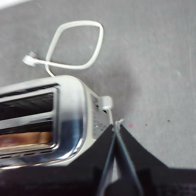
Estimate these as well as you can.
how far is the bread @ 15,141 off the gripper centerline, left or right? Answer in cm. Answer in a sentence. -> The side-to-side move that centers the gripper on the bread @ 15,141 is 17.6 cm left.
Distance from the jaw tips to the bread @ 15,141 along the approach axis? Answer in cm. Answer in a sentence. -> Along the gripper's pointing direction, the bread @ 15,141 lies ahead of the fingertips by 17.3 cm.
